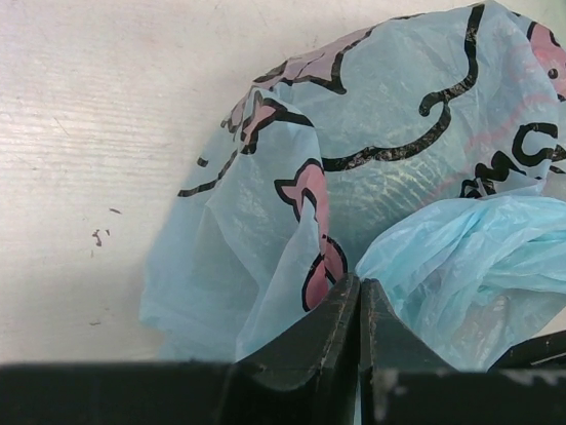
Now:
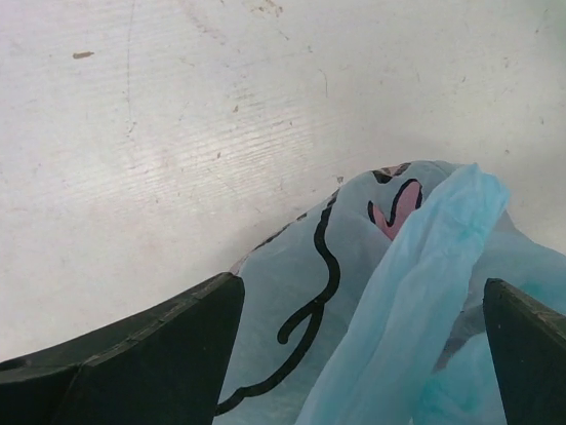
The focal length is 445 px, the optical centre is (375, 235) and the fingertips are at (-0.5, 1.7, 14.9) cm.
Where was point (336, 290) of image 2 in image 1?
[471, 87]
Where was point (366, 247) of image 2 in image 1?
[511, 51]
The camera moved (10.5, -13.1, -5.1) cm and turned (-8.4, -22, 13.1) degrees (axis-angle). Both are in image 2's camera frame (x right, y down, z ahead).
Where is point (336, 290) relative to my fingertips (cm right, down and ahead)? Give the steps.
Match in image 1: (471, 87)
Lens distortion: small
With the camera's turn undone = (471, 87) rotated by (8.4, 22, -13.1) degrees = (634, -69)
Shift in y = -69 - 290 = -359 px
Pixels from centre = -69 - 235 = -304 px
Depth = (focal length * move down - pixels from centre * move ahead) / shift = (445 * (-13.1) - (-304) * (-5.1)) / (-359) = (-5829.5 - 1550.4) / (-359) = -7379.9 / (-359) = 20.6 cm
Right of the camera = (x - centre x) * depth / focal length = (336 - 375) * 20.6 / 445 = -1.8 cm
Down from the camera = (y - centre y) * depth / focal length = (290 - 235) * 20.6 / 445 = 2.5 cm
Offset = (right, down, depth) - fingertips = (-1.8, 2.5, 20.6) - (-0.5, 1.7, 14.9) = (-1.3, 0.8, 5.7) cm
Between the fingers? no
